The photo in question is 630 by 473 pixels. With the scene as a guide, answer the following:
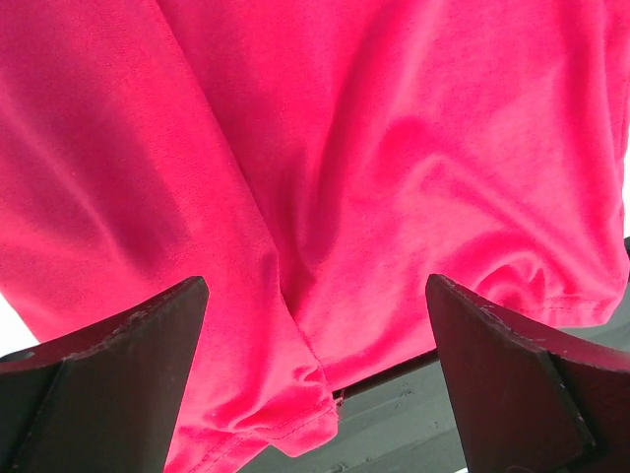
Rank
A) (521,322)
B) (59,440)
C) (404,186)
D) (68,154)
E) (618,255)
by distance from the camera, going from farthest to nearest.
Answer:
(618,255), (404,186), (68,154), (521,322), (59,440)

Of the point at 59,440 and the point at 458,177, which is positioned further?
the point at 458,177

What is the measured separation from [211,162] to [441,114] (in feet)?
0.31

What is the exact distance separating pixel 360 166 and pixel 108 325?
0.10 metres

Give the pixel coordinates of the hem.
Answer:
(295, 434)

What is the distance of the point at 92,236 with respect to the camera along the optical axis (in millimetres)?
145

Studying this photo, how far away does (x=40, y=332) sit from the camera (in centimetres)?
15.7

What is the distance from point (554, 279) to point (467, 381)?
0.14 m

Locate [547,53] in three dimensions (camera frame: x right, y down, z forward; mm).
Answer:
(96, -75, 155)

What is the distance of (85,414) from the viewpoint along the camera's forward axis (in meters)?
0.07

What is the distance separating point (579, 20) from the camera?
15.1 centimetres

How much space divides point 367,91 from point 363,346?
0.13 meters

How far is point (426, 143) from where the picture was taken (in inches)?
6.11

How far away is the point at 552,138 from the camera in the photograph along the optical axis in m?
0.17

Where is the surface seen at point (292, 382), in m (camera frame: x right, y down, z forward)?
(-0.012, 0.075, 0.195)

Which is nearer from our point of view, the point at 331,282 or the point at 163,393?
the point at 163,393

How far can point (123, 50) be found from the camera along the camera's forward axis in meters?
0.12

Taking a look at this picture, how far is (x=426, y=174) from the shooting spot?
160 millimetres
